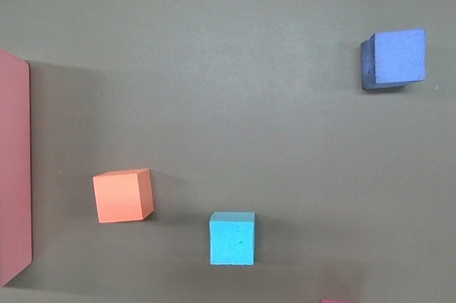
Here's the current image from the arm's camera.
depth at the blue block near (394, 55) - 18 inches
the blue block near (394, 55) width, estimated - 3 inches
